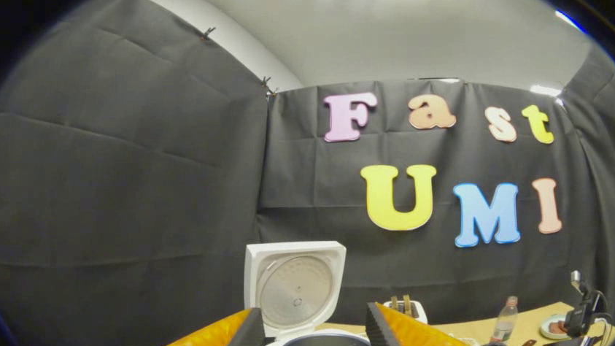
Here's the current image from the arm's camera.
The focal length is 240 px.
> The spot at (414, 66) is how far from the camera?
That's 96.3 in.
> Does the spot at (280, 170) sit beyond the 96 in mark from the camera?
No.
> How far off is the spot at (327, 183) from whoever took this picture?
About 43.0 in.
